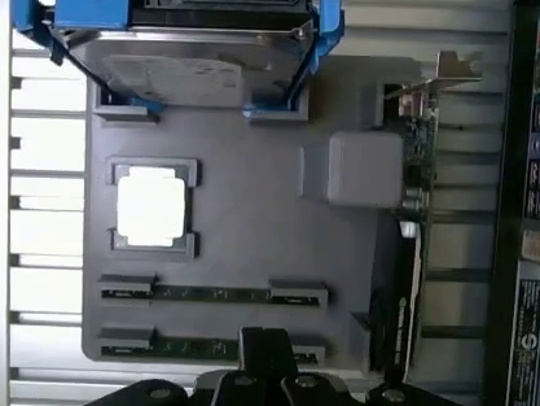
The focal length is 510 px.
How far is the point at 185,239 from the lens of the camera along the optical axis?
1.063 ft

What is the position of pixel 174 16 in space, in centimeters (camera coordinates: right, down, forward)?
(-3.5, -6.7, 18.1)

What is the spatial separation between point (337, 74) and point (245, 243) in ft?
0.41

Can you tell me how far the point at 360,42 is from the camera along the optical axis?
0.34 meters

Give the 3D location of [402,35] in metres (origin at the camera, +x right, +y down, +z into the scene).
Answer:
(0.087, -0.111, 0.346)

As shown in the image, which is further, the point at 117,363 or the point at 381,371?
the point at 117,363

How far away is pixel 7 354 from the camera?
337 mm

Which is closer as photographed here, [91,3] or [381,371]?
[91,3]

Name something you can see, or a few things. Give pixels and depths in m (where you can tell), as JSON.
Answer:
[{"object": "silver hard drive", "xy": [185, 57], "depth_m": 0.209}, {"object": "CPU", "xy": [154, 209], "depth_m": 0.319}, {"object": "grey holder", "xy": [251, 240], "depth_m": 0.337}, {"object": "upright green card", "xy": [409, 201]}]

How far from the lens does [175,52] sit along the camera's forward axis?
200 millimetres

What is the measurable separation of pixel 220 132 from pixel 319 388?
24.3cm

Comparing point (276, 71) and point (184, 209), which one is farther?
point (184, 209)

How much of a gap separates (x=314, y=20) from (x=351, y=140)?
4.7 centimetres

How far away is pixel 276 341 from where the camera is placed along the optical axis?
0.470 feet

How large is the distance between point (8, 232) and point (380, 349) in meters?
0.25

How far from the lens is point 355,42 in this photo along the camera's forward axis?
34.3cm

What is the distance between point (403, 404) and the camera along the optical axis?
104 millimetres

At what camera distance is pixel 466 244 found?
357 mm
